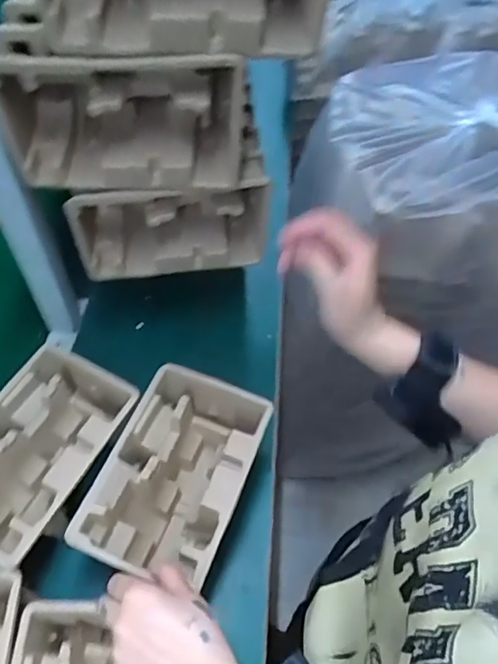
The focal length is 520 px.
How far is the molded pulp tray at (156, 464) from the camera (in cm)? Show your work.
Opposite edges: (211, 377), (129, 573)
True size ≈ 24.5 cm
Size in pixels = √((211 − 129)² + (573 − 377)²) = 212 px
Depth = focal length × true size / size in pixels = 520 × 24.5 / 212 = 60.1 cm
